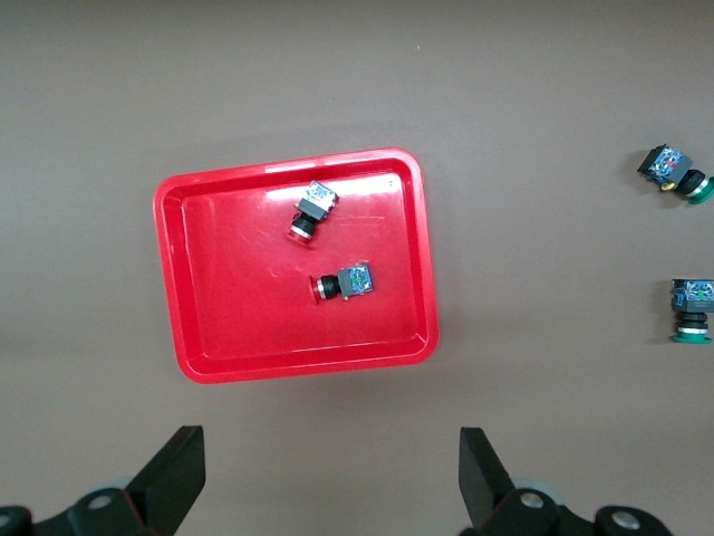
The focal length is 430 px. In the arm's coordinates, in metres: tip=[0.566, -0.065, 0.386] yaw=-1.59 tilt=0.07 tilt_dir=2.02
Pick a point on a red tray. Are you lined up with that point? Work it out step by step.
Red tray: at (247, 318)
Where the gripper would land: (369, 288)
Gap right in the image ≈ -0.161 m
Gap up in the image ≈ -0.040 m
Image right, in the arm's axes = (cos(yaw), sin(yaw)) = (cos(-1.59), sin(-1.59)) = (-0.019, -1.000)
Image up, in the arm's axes = (-sin(yaw), cos(yaw)) = (1.000, -0.019)
Move = gap right · image right + gap up · image up = -0.161 · (-0.019, -1.000) + (-0.040) · (1.000, -0.019) = (-0.037, 0.162) m
New position = tip + move = (0.566, -0.065) + (-0.037, 0.162) = (0.529, 0.097) m
Distance to move = √((-0.037)² + 0.162²) = 0.166 m
Lined up (within 0.02 m)? 0.166 ≥ 0.02, so no
